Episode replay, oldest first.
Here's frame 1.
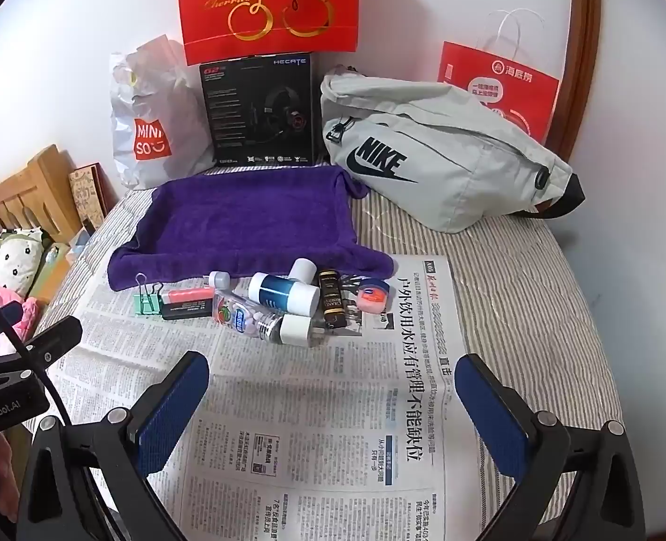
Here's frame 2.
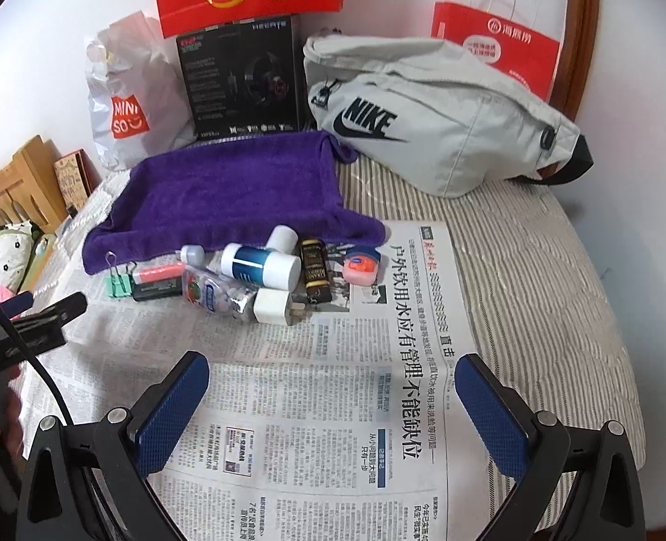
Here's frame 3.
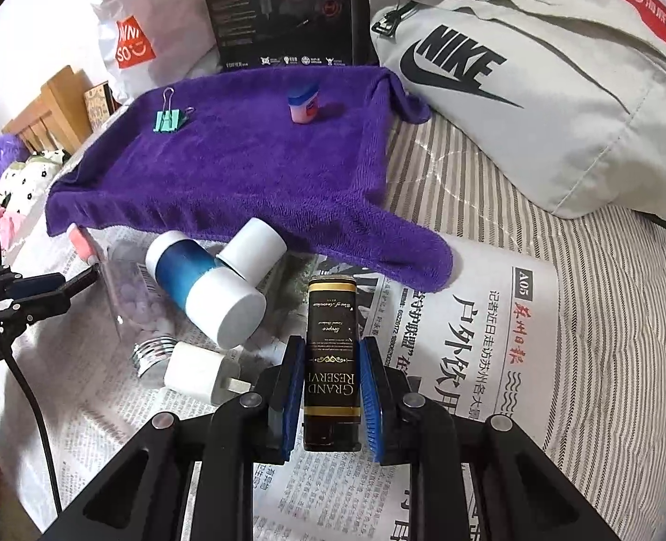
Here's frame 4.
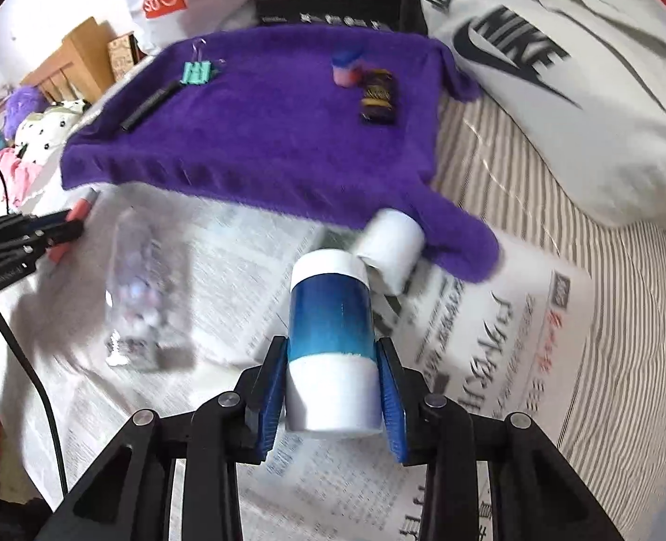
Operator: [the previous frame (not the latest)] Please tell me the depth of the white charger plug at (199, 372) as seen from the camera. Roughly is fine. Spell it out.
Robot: Five inches.
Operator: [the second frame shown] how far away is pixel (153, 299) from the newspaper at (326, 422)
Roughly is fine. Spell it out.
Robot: Nine inches.
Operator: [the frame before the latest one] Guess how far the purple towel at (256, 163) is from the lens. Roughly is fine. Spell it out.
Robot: Nine inches.
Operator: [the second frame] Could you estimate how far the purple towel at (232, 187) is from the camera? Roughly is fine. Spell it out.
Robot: Fifteen inches.
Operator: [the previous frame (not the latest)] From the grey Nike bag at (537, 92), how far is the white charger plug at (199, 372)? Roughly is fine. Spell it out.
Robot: Ten inches.
